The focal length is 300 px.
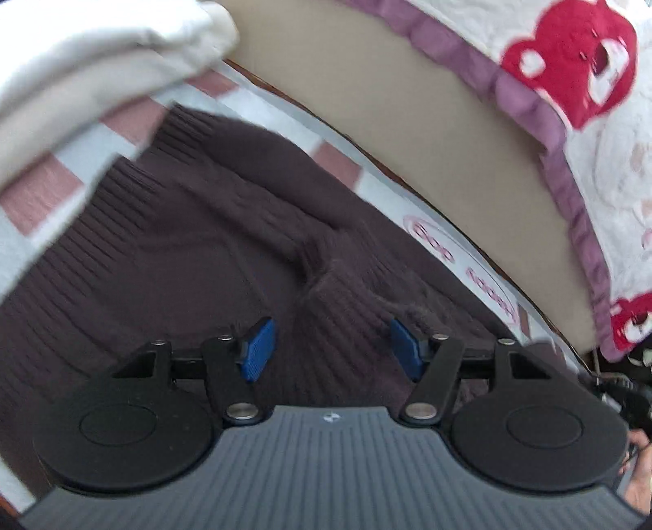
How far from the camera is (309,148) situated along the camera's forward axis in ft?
1.122

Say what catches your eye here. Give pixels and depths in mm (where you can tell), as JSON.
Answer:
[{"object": "mattress", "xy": [408, 122], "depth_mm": 362}, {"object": "bear-print quilt", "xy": [571, 61]}, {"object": "dark brown knitted sweater", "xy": [183, 253]}, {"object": "pink-and-white checked sheet", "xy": [37, 196]}]

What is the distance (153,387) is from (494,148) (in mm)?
428

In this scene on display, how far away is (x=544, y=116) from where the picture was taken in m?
0.255

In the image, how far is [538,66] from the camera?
0.741 feet

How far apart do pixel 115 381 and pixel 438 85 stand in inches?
15.84

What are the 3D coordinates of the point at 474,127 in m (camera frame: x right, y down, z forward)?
(0.189, -0.171, 0.334)

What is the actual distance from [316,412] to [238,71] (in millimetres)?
440

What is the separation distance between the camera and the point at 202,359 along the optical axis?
0.286 feet

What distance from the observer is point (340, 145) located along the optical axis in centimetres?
38.3

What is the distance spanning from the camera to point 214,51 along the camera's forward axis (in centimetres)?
27.5

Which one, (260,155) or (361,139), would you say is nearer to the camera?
(260,155)

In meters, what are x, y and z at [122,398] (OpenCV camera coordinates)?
(-0.052, 0.035, 0.057)

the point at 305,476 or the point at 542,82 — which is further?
the point at 542,82

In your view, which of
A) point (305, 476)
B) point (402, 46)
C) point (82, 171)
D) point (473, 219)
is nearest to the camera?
point (305, 476)

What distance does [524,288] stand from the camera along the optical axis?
488 mm

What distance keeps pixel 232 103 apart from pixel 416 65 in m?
0.227

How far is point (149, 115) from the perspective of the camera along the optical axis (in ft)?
0.768
